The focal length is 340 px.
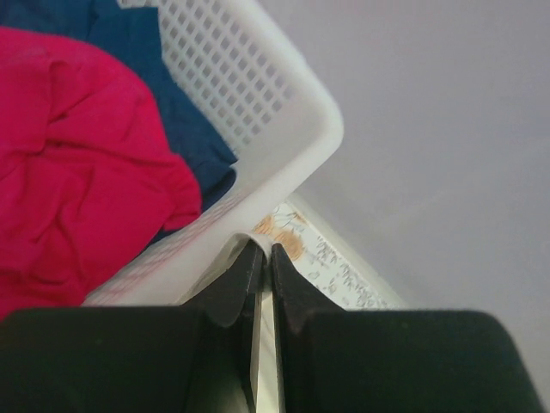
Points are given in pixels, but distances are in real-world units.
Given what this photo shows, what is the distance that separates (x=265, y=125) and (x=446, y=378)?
24.7 centimetres

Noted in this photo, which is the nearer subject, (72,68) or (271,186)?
(271,186)

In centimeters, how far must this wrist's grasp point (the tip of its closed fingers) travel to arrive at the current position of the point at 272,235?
14.8

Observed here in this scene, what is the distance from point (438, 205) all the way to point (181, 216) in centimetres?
20.6

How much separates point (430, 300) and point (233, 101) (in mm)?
274

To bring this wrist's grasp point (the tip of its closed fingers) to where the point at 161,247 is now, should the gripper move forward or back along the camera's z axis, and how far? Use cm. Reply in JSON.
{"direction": "forward", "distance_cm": 4.2}

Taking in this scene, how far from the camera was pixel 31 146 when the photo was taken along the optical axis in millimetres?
190

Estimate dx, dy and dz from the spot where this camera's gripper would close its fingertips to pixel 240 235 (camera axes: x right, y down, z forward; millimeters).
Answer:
(-12, -6, 5)

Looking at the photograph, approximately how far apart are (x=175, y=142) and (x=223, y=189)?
0.168 feet

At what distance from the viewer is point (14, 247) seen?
0.16 m

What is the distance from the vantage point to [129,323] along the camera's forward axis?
0.109ft

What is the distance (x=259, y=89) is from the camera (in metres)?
0.25

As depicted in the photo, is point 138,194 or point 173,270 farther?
point 138,194

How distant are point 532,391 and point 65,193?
214mm

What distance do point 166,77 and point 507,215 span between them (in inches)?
11.15

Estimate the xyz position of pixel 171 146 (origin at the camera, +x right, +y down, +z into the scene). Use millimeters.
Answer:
(-70, -45, 242)

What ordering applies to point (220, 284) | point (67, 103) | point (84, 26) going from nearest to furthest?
1. point (220, 284)
2. point (67, 103)
3. point (84, 26)

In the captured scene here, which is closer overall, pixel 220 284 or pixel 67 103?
pixel 220 284

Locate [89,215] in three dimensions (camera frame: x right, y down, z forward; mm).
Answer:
(-101, 3, 189)

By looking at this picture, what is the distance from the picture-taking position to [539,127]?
20.8cm

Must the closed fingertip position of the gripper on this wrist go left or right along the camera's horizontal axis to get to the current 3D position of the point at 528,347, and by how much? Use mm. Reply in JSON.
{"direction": "right", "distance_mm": 26}

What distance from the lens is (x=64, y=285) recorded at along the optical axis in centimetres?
16.7

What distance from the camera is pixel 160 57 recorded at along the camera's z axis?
26.1 centimetres

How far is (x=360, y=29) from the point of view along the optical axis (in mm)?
231

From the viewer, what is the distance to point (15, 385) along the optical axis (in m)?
0.03

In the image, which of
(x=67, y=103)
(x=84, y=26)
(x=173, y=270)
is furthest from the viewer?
(x=84, y=26)

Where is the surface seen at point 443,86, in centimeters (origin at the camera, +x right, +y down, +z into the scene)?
(11.8, -8.2, 22.4)
